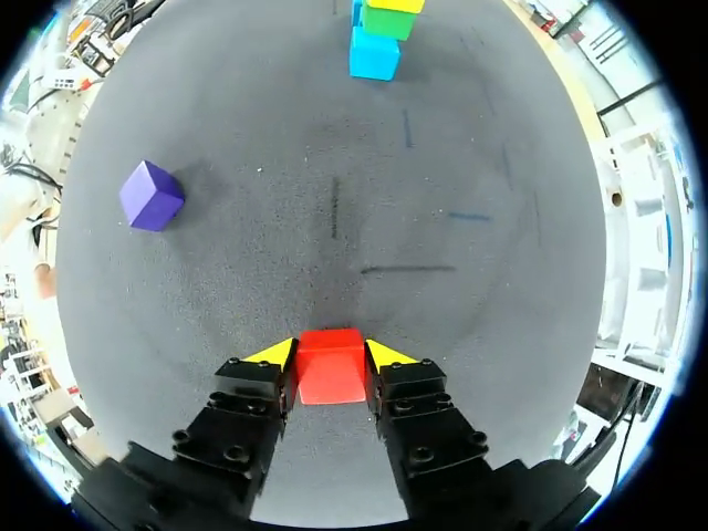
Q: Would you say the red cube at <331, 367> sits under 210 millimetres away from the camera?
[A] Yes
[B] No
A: A
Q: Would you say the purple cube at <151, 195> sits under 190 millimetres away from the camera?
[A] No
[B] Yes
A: B
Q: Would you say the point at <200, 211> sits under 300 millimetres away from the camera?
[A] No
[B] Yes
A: B
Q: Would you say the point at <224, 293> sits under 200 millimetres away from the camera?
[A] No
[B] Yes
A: B
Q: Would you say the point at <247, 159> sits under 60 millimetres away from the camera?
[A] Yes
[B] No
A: B
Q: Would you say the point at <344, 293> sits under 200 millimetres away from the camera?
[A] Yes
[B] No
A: A
